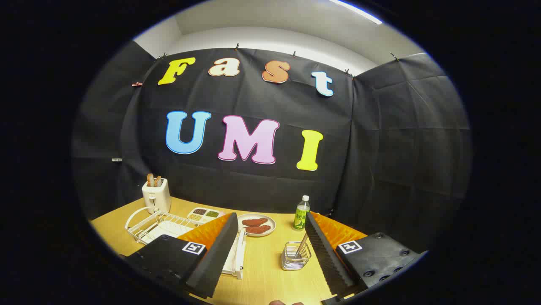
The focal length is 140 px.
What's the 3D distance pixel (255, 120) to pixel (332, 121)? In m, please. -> 0.582 meters
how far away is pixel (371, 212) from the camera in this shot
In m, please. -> 0.684 meters
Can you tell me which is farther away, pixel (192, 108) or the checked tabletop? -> not visible
